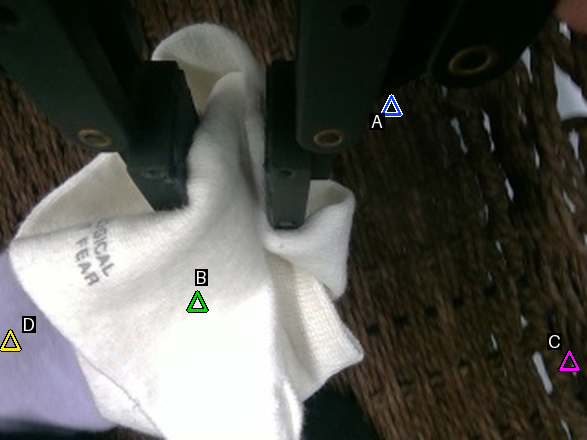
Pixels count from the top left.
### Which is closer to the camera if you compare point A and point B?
Depth-wise, of point A and point B, the nearer is point B.

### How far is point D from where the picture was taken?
Looking through the camera, point D is about 5.4 inches away.

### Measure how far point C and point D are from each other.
The distance separating point C and point D is roughly 8.1 inches.

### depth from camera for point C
Looking through the camera, point C is about 6.1 inches away.

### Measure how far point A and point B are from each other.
The segment joining point A and point B has a length of 4.7 inches.

